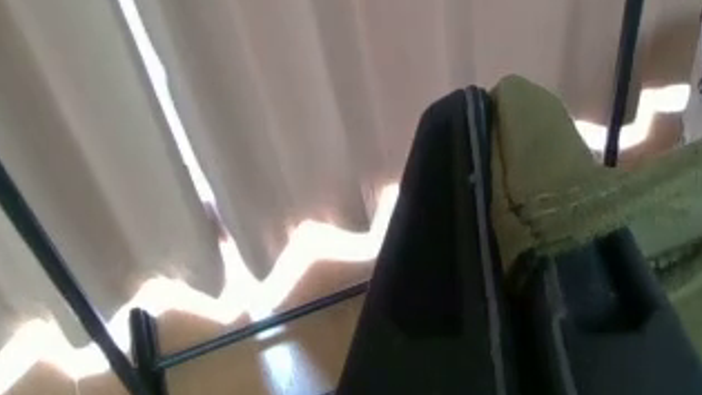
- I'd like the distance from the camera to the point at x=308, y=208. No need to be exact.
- about 121 centimeters
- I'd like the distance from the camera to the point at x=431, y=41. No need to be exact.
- about 104 centimeters
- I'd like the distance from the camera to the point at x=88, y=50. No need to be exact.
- about 89 centimeters
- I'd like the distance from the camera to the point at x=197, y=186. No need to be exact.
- about 108 centimeters
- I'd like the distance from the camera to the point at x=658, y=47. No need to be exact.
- about 123 centimeters
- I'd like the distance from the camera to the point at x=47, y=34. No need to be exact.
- about 88 centimeters
